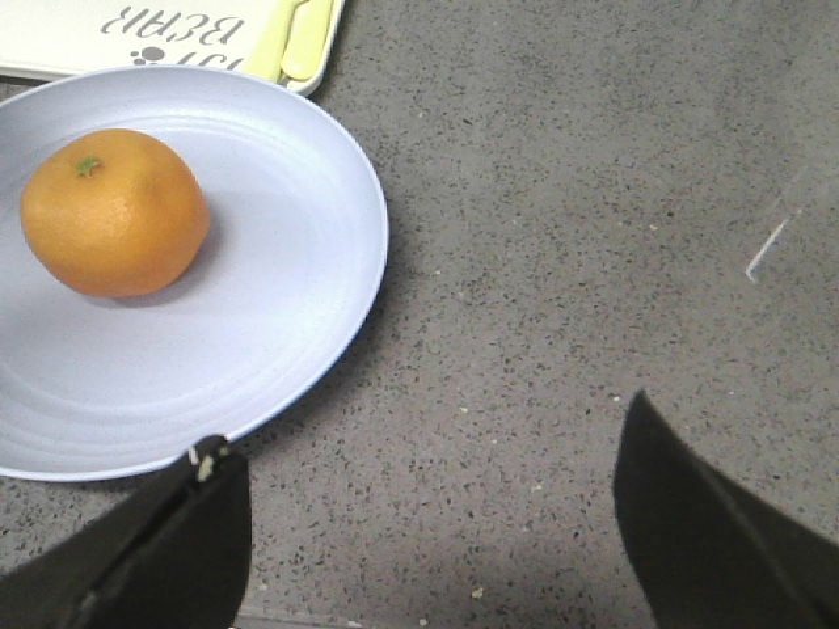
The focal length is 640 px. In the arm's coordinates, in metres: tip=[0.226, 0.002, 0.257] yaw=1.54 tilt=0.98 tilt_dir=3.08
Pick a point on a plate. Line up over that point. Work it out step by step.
Plate: pixel (114, 383)
Spot straight below the gripper: (416, 621)
Error right in the picture ≈ -0.129 m
Error up in the picture ≈ 0.093 m
Picture right, in the arm's axes = (cos(yaw), sin(yaw)) = (cos(1.54), sin(1.54)) = (0.031, 1.000)
Picture up, in the arm's axes = (-sin(yaw), cos(yaw)) = (-1.000, 0.031)
Move = error right · picture right + error up · picture up = -0.129 · (0.031, 1.000) + 0.093 · (-1.000, 0.031) = (-0.097, -0.126) m
Goal = tip + move = (0.226, 0.002) + (-0.097, -0.126) = (0.129, -0.124) m
Distance to move = √((-0.097)² + (-0.126)²) = 0.159 m
Lined up before moving (within 0.02 m)? 0.159 ≥ 0.02, so no
